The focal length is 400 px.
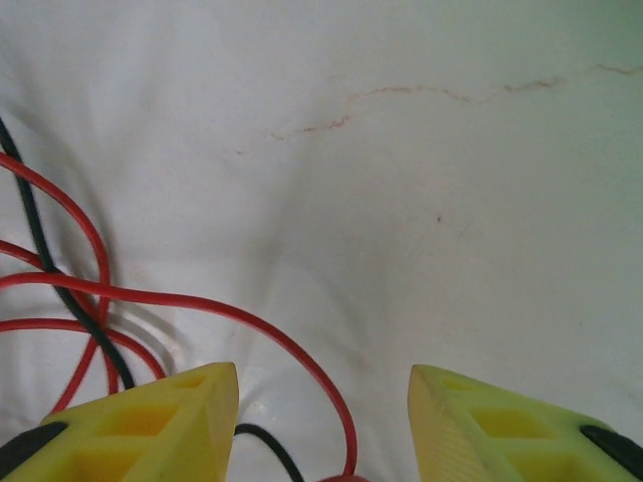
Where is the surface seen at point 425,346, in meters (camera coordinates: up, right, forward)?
(-0.036, 0.036, 0.134)

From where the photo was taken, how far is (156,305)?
0.413 ft

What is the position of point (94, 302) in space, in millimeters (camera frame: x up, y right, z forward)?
(-19, -71, 123)

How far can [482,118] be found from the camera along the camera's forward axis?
119 mm

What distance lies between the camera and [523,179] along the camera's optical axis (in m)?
0.124

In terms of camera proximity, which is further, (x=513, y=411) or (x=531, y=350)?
(x=531, y=350)

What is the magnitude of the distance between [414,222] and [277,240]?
0.142 feet

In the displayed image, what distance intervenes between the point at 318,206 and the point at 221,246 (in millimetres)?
33

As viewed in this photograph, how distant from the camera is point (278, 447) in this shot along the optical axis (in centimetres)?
13.9

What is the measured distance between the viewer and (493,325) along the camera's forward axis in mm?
134

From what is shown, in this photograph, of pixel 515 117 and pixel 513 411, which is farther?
pixel 515 117

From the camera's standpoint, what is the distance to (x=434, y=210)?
124 millimetres

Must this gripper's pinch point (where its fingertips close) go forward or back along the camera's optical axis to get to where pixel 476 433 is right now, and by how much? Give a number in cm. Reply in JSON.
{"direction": "back", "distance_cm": 3.2}

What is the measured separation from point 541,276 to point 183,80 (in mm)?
128

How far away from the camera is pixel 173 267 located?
0.124 m

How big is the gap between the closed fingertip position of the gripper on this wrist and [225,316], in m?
0.047

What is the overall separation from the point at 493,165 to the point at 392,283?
0.049m

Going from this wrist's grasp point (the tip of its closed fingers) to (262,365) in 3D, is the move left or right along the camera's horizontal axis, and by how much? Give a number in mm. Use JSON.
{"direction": "left", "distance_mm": 20}

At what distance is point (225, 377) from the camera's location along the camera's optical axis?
0.083m

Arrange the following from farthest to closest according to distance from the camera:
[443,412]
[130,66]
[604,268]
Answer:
1. [604,268]
2. [130,66]
3. [443,412]

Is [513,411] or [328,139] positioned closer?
[513,411]

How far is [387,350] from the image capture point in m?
0.134

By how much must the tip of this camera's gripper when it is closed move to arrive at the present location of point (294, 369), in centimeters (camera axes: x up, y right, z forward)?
(-1.0, -1.0, 3.9)

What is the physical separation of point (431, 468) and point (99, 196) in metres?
0.113

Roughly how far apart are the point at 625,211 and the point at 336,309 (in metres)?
0.100

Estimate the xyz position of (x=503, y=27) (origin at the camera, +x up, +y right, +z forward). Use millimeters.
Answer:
(62, 54, 114)

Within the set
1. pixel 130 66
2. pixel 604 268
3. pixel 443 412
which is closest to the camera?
pixel 443 412
